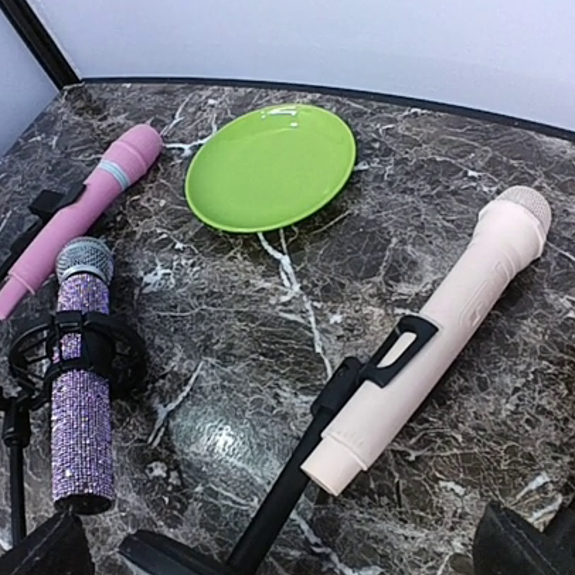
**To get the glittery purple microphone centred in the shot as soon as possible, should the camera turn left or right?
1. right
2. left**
2

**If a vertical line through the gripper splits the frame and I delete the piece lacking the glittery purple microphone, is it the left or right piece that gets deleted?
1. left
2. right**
2

